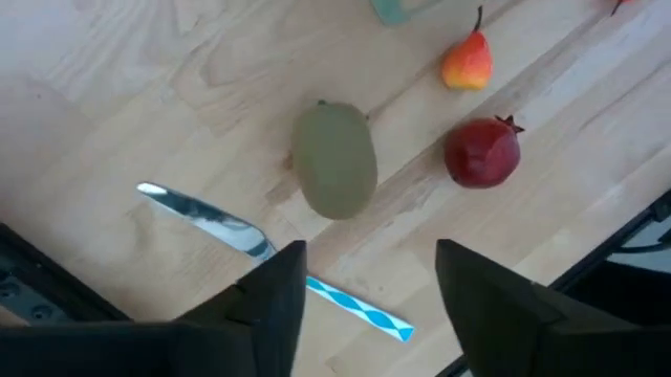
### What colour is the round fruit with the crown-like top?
It is dark red.

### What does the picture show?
A black gripper is over a light wooden surface with a knife with a patterned handle, a green oval fruit, a dark red round fruit and a small red and yellow pear.

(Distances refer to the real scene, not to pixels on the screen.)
### how far away is the spot at pixel (394, 181) from the spot at pixel (87, 37)
approximately 199 millimetres

### What is the Euclidean distance between the spot at pixel (446, 59) and the blue-and-white patterned handle @ (363, 310)?
approximately 189 millimetres

### Estimate depth: the blue-and-white patterned handle @ (363, 310).
approximately 260 millimetres

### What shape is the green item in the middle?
It is oval.

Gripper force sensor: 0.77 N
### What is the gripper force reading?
The gripper force reading is 0.77 N.

